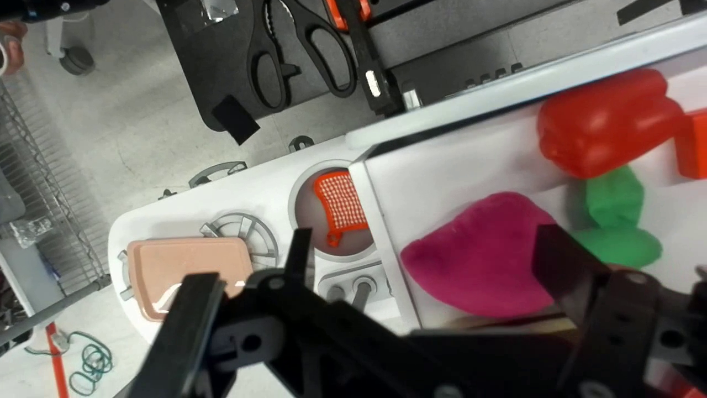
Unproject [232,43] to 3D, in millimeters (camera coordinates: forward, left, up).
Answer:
(342, 102, 131)

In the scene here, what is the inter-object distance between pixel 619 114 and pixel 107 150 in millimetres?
1354

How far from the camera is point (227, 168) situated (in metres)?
0.774

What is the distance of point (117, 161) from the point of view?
121.7cm

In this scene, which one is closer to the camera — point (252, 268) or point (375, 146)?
point (375, 146)

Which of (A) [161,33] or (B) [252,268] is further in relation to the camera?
(A) [161,33]

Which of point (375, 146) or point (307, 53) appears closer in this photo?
point (375, 146)

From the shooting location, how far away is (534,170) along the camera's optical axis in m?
0.198

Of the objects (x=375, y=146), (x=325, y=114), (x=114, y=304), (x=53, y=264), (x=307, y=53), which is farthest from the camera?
(x=114, y=304)

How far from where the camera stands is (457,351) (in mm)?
89

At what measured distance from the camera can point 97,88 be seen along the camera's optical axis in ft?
3.853

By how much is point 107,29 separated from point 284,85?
1073mm

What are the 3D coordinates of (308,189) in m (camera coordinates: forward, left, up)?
(0.643, 0.070, 0.014)

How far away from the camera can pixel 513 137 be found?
19.6cm

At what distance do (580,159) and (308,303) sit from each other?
125mm

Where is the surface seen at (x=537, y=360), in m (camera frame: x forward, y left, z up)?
(0.087, -0.040, -0.035)

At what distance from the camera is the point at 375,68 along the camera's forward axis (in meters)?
0.281

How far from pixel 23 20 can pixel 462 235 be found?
344 millimetres

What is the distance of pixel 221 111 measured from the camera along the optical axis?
13.99 inches

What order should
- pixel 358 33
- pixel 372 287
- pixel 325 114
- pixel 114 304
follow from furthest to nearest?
pixel 114 304
pixel 325 114
pixel 372 287
pixel 358 33

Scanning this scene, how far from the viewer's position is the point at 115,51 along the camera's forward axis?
113.4 centimetres

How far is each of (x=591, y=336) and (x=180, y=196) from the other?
27.18 inches

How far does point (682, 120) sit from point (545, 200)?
0.063 meters
